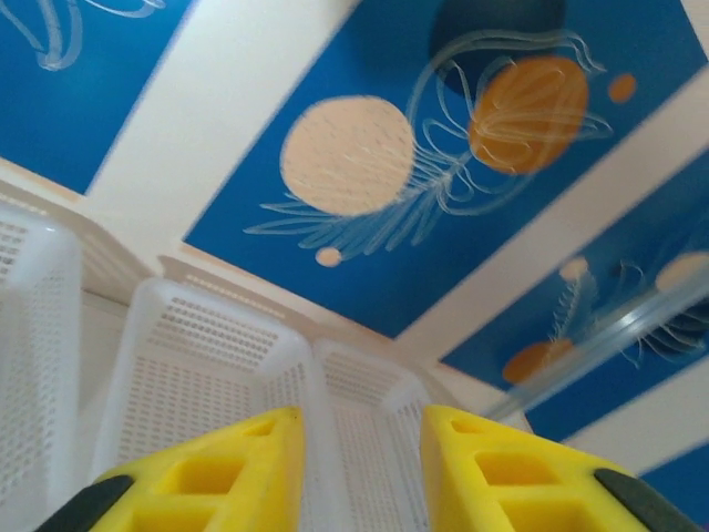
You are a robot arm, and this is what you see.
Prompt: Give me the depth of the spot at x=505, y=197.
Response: 644 mm.

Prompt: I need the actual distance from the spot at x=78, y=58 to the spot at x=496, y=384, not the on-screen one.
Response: They're about 932 mm apart.

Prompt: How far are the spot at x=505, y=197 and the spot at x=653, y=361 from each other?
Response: Around 501 mm.

